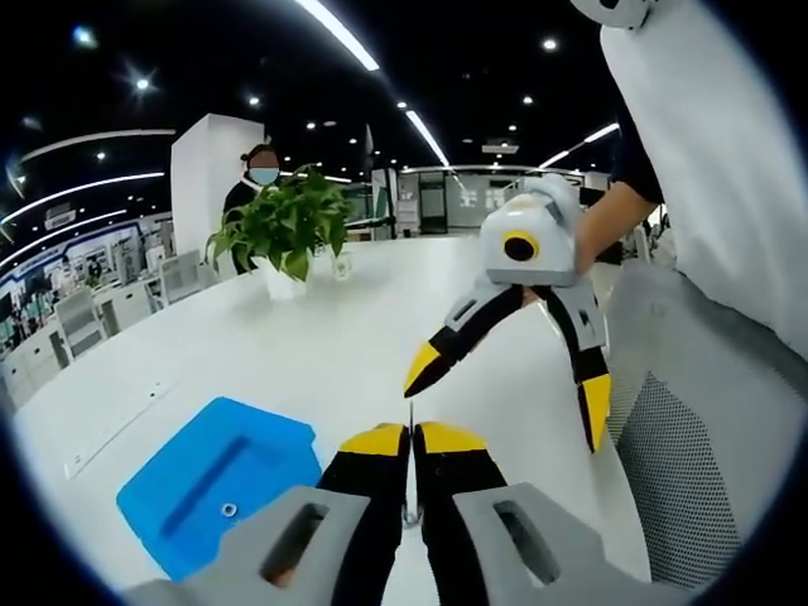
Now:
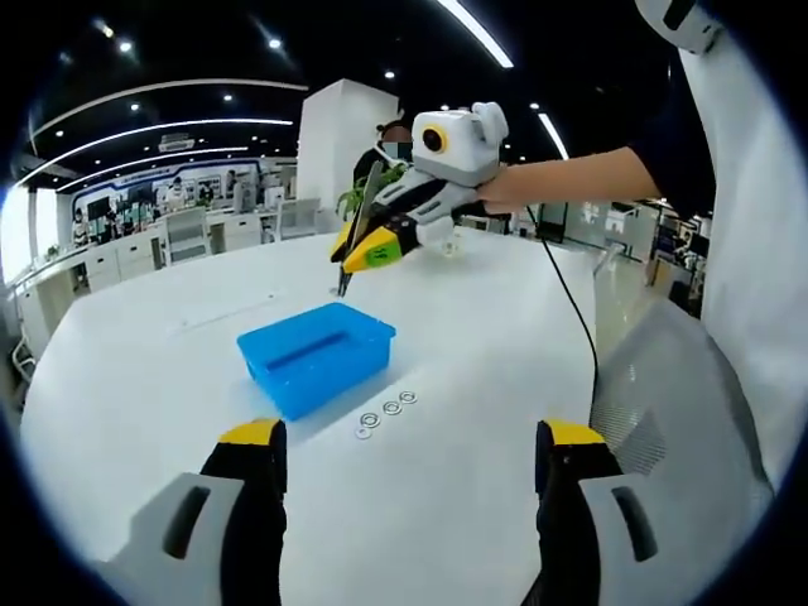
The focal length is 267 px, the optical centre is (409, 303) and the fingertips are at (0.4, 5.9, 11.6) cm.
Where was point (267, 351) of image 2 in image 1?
[158, 504]
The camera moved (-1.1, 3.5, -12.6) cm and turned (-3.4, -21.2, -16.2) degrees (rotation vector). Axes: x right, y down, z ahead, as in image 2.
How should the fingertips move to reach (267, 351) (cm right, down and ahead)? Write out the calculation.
In image 1: (158, 504)
Lens distortion: too large to triangulate
Depth by eye ≈ 30.3 cm
Right of the camera ≈ -18.2 cm
Down from the camera ≈ 6.1 cm
From the fingertips = (right, down, depth) − fingertips = (-18.2, 6.1, 30.3) − (0.4, 5.9, 11.6) = (-18.6, 0.2, 18.7) cm
Is that point where the fingertips would close? no
